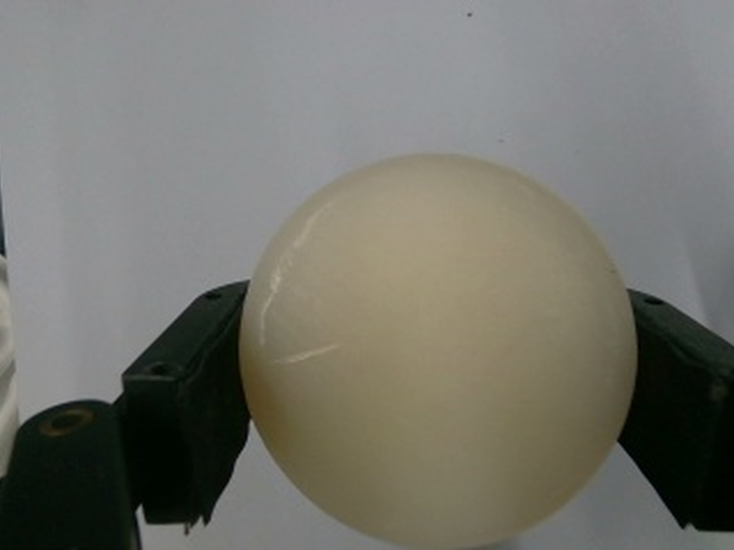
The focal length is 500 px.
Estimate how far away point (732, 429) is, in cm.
6.4
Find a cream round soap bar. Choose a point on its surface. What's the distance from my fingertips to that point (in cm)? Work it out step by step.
Where the fingertips would meet: at (414, 303), depth ≈ 11.2 cm
Cream round soap bar: at (439, 335), depth ≈ 6.9 cm
Ahead = object depth − fingertip depth = 6.9 − 11.2 = -4.3 cm
Right of the fingertips ≈ 0.0 cm
Down from the fingertips ≈ 0.2 cm
Distance = √(ahead² + right² + down²) = √((-4.3)² + 0.0² + 0.2²) = 4.3 cm
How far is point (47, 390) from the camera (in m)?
0.166
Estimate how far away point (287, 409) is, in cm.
7.3
